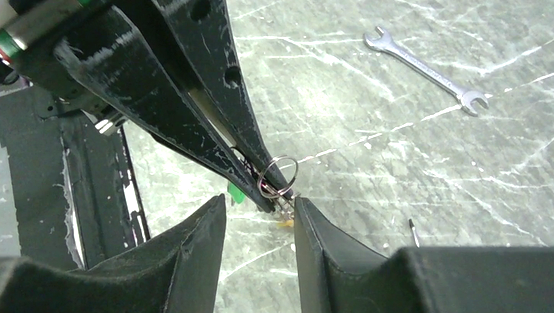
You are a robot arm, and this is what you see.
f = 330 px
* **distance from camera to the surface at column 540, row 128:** 401 millimeters
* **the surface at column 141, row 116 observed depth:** 114 millimeters
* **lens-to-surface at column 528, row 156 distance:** 387 millimeters
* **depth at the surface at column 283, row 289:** 324 millimeters
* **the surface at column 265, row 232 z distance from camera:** 342 millimeters
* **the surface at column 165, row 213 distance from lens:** 345 millimeters
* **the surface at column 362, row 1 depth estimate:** 457 millimeters
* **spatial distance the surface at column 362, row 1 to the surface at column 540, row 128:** 273 millimeters
